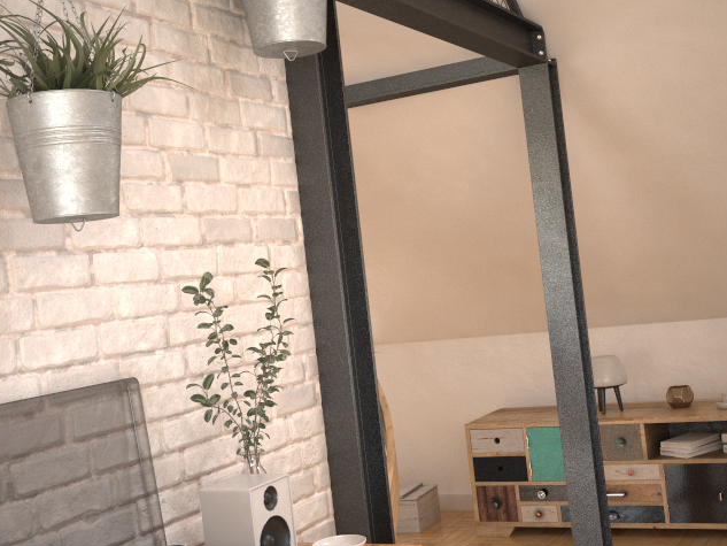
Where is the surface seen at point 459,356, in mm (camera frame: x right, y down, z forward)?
(612, 530, 6429)

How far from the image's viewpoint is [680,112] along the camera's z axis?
448 cm

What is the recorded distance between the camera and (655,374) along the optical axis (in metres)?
5.83

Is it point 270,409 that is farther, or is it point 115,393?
point 270,409

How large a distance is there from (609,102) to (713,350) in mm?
1857

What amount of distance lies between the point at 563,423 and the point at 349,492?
191 cm

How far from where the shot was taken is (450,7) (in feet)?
11.7

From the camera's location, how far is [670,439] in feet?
17.6

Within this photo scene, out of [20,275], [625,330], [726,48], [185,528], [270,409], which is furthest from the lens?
[625,330]

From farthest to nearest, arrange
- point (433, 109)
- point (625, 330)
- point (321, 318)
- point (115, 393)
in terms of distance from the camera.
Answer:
point (625, 330)
point (433, 109)
point (321, 318)
point (115, 393)

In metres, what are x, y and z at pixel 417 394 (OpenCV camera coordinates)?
(0.35, 0.79, 6.59)

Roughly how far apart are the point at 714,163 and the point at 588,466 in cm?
155

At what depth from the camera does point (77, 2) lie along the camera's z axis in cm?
204

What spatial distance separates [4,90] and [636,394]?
4727mm

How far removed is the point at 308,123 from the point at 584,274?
3270 mm

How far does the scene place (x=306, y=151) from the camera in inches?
105

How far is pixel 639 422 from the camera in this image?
5293 mm

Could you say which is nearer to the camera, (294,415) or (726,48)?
(294,415)

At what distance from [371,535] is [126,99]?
1.33 metres

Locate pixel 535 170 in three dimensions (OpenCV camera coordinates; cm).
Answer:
(74, -44, 434)

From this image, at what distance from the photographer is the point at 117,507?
1.96 metres

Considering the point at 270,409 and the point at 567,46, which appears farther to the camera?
the point at 567,46

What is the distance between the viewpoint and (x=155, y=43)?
2.23 meters
